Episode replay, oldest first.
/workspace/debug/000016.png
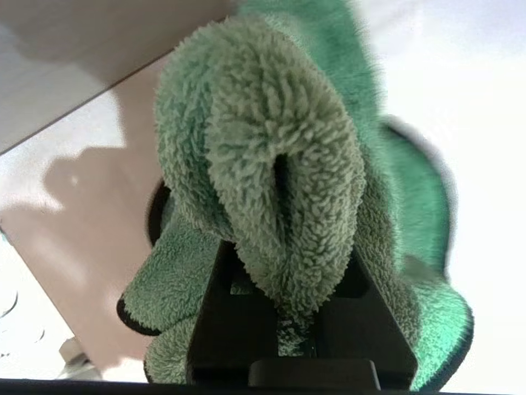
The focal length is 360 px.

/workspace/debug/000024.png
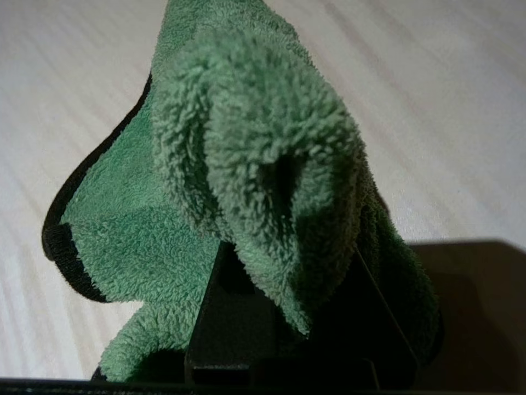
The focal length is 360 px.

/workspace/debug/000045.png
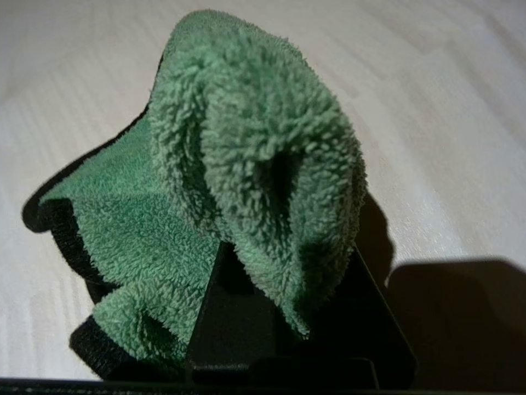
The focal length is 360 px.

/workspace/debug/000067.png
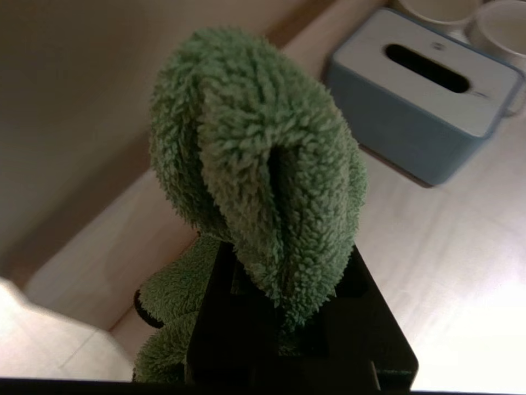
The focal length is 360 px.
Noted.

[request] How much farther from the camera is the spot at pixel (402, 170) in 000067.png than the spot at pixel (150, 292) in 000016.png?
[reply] 28.4 cm.
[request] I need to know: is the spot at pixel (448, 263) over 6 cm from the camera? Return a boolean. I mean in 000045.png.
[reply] True
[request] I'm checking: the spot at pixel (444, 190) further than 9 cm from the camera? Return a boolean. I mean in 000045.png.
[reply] True
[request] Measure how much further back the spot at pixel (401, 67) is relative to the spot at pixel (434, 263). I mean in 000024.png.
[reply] Around 2.3 cm.
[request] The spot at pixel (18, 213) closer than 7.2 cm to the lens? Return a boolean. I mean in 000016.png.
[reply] False
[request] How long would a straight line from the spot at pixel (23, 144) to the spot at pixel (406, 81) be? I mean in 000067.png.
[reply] Around 31.6 cm.
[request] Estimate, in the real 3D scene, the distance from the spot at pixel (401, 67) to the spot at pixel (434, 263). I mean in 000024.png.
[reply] Around 8.3 cm.
